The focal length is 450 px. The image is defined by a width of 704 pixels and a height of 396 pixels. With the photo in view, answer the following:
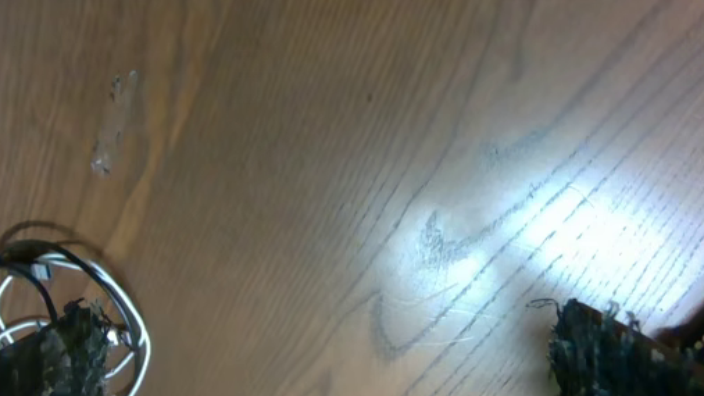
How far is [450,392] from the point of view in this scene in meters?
0.37

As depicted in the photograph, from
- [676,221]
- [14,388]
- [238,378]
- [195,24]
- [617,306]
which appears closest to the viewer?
[14,388]

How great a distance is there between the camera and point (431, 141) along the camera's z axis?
296 mm

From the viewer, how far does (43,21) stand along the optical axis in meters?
0.28

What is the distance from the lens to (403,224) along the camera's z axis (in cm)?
31.7

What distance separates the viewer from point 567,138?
0.29 m

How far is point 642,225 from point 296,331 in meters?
0.25

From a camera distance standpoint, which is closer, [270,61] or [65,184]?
[270,61]

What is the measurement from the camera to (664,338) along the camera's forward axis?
1.116ft

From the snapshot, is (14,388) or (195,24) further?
(195,24)

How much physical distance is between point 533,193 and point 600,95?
72 mm

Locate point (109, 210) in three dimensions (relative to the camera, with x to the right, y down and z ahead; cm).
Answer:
(-18.2, 0.9, 32.3)

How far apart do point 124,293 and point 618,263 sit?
365mm

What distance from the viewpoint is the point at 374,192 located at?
0.31m

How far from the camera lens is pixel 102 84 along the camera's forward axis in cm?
29.0

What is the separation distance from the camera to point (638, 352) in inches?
3.06

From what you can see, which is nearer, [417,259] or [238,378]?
[417,259]

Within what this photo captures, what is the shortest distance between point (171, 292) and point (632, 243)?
0.33 metres

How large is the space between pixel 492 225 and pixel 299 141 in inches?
5.64

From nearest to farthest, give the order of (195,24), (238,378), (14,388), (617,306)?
(14,388)
(195,24)
(617,306)
(238,378)

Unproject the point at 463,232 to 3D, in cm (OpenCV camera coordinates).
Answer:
(7.6, 2.4, 31.8)

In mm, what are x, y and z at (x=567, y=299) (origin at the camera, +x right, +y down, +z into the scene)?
(152, 72, 333)

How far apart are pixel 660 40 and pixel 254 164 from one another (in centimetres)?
25.8
